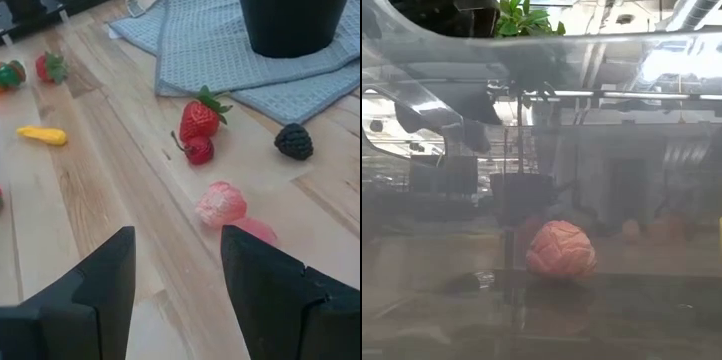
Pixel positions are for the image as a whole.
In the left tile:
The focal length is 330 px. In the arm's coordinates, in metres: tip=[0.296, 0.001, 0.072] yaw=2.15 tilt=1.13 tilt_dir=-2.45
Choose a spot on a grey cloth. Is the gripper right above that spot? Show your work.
Grey cloth: at (247, 60)
Spot straight below the gripper: (204, 331)
Error right in the image ≈ 0.075 m
Error up in the image ≈ 0.263 m
Image right, in the arm's axes = (cos(yaw), sin(yaw)) = (cos(2.15), sin(2.15)) = (-0.547, 0.837)
Image up, in the arm's axes = (-sin(yaw), cos(yaw)) = (-0.837, -0.547)
Move = error right × image right + error up × image up = 0.075 × (-0.547, 0.837) + 0.263 × (-0.837, -0.547) = (-0.261, -0.081) m
Goal = tip + move = (0.296, 0.001) + (-0.261, -0.081) = (0.035, -0.080) m
Length of the move = √((-0.261)² + (-0.081)²) = 0.273 m
Lined up (within 0.02 m)? 0.273 ≥ 0.02, so no
